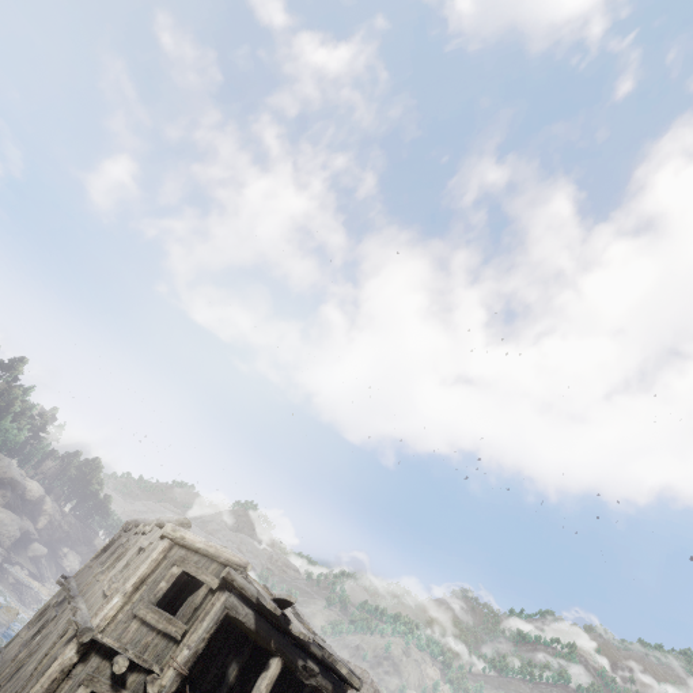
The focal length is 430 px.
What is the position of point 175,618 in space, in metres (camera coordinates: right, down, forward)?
(-4.27, 6.83, 10.47)

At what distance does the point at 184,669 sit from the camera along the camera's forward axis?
9.91 metres

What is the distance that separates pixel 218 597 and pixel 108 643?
8.47ft

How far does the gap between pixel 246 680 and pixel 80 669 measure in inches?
209

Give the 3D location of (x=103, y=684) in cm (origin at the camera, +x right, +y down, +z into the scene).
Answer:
(-538, 749, 919)

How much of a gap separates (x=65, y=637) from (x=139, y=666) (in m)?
1.91

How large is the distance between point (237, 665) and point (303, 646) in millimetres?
2554

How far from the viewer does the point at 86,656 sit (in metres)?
9.23

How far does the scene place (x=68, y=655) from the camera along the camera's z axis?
9.02m

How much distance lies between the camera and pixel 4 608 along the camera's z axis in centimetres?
3791

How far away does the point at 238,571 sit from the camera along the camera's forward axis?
1151 cm

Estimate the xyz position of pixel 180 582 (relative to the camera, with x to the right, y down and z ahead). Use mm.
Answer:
(-5698, 8079, 14359)

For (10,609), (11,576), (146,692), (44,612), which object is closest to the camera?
(146,692)

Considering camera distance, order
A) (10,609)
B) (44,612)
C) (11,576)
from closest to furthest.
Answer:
(44,612) < (10,609) < (11,576)

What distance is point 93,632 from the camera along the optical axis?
918 cm

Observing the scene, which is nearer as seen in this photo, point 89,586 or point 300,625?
point 300,625

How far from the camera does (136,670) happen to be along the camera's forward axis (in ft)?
31.7

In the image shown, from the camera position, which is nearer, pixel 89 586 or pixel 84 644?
pixel 84 644

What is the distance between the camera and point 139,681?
379 inches

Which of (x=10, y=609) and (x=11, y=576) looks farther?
(x=11, y=576)

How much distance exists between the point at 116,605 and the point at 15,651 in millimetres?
6500

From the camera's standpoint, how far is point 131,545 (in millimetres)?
13040

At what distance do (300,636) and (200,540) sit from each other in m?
3.57
